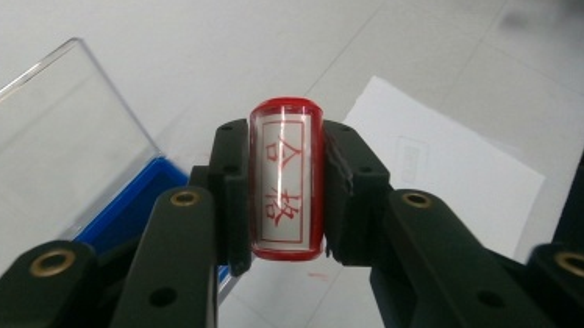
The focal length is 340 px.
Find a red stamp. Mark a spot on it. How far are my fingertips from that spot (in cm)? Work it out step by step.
Where the fingertips would meet: pixel (274, 166), depth ≈ 10.8 cm
Red stamp: pixel (284, 181), depth ≈ 9.9 cm
Ahead = object depth - fingertip depth = 9.9 - 10.8 = -0.9 cm
Right of the fingertips ≈ 0.3 cm
Down from the fingertips ≈ 0.5 cm
Distance = √(ahead² + right² + down²) = √((-0.9)² + 0.3² + 0.5²) = 1.1 cm
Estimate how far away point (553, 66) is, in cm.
29.8
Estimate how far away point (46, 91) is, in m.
0.249
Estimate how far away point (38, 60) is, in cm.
26.1
